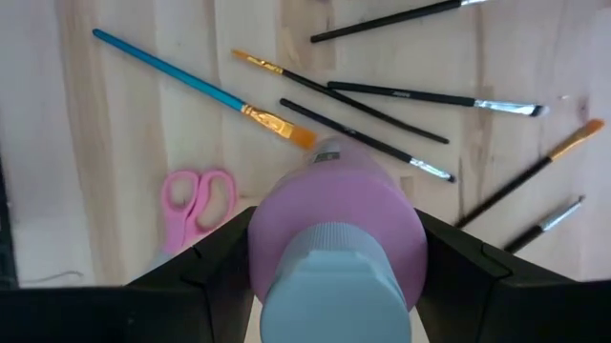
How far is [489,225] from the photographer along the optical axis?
23.1 cm

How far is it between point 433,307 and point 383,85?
6.79 inches

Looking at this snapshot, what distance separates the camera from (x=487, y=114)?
0.729ft

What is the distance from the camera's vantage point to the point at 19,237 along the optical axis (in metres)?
0.26

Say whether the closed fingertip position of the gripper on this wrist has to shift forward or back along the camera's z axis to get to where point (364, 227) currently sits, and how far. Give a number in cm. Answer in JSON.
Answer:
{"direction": "back", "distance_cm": 3.3}

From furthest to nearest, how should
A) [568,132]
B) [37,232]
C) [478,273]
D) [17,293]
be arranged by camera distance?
[37,232]
[568,132]
[478,273]
[17,293]

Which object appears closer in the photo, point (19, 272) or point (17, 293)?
point (17, 293)

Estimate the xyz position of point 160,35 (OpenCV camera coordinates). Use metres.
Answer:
(-0.108, -0.102, 0.231)

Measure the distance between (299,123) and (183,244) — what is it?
0.13 metres

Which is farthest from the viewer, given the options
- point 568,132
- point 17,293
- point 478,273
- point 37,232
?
point 37,232

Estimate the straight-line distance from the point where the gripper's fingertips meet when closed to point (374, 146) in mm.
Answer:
130

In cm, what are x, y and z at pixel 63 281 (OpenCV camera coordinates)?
(-20.5, 9.3, 26.1)

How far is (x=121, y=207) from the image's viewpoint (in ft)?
0.82

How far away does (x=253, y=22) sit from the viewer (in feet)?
0.74

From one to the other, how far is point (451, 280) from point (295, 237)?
4.0 cm

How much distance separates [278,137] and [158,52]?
0.361 feet

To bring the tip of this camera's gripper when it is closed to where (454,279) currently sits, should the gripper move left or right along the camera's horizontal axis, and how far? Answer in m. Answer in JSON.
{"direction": "right", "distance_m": 0.026}

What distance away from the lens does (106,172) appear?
0.811ft

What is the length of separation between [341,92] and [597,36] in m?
0.18

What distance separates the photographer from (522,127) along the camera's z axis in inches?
8.72

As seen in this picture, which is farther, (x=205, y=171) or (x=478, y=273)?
(x=205, y=171)

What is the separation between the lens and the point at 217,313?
66mm

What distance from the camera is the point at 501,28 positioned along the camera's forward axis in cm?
21.5

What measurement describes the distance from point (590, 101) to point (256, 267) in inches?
10.31

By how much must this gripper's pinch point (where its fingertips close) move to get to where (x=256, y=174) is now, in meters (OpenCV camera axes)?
(-0.048, -0.016, 0.130)

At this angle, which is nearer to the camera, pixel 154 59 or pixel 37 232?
pixel 154 59

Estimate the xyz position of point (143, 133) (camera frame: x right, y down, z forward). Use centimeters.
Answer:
(-12.6, -3.0, 24.1)
